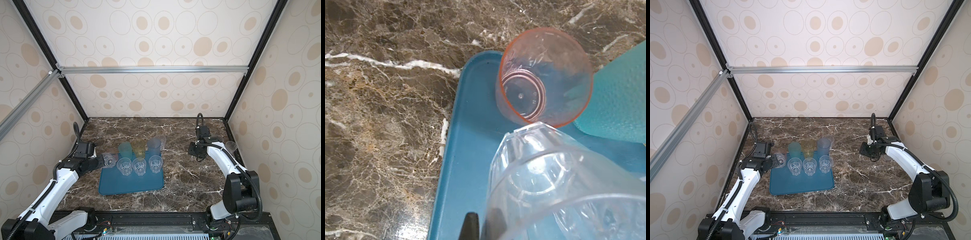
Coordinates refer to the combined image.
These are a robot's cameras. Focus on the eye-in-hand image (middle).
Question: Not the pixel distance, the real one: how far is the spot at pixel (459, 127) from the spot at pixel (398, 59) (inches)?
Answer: 3.9

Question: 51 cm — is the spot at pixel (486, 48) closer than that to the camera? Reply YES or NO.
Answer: YES

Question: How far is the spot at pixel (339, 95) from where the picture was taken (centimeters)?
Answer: 21.4

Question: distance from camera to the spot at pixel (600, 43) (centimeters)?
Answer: 25.3

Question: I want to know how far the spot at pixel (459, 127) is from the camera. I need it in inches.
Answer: 8.7

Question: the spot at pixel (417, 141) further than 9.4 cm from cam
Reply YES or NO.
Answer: YES

